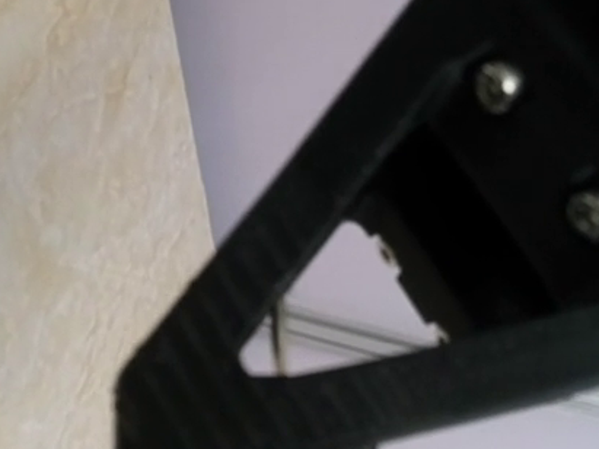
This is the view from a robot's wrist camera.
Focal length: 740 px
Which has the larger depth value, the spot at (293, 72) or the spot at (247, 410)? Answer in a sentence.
The more distant is the spot at (293, 72).

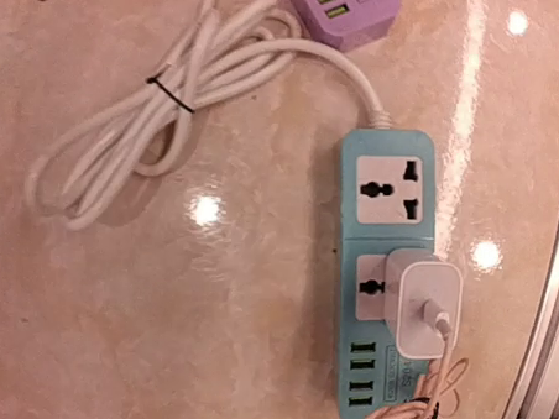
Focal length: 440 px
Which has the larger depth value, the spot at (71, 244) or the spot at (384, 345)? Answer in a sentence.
The more distant is the spot at (71, 244).

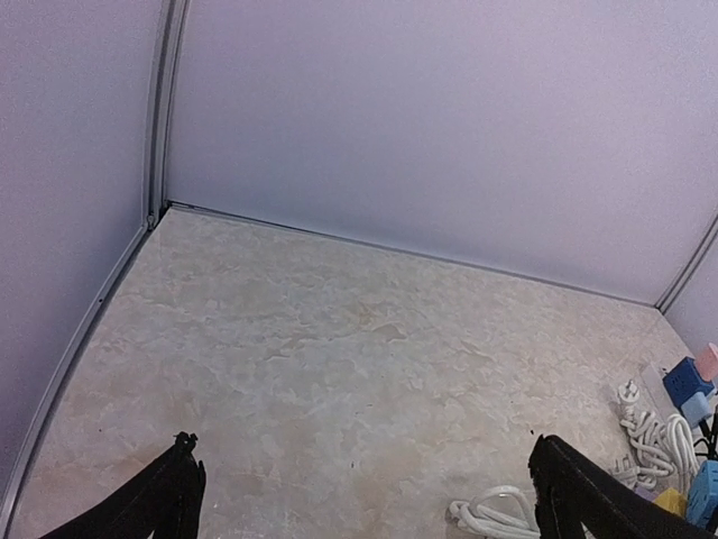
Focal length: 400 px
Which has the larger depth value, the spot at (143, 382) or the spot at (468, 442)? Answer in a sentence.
The more distant is the spot at (468, 442).

